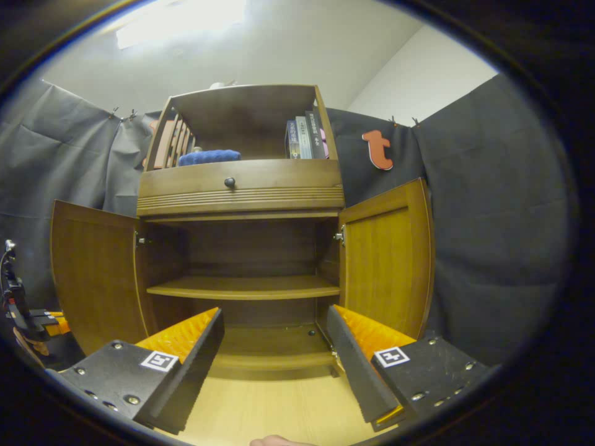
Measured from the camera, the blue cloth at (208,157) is 46.9 centimetres away.
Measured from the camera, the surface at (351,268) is 42.3 centimetres away.
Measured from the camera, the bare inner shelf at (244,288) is 50.9 centimetres away.
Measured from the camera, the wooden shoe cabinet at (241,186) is 44.9 centimetres away.
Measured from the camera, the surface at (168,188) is 41.5 centimetres away.
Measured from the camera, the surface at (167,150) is 55.3 centimetres away.
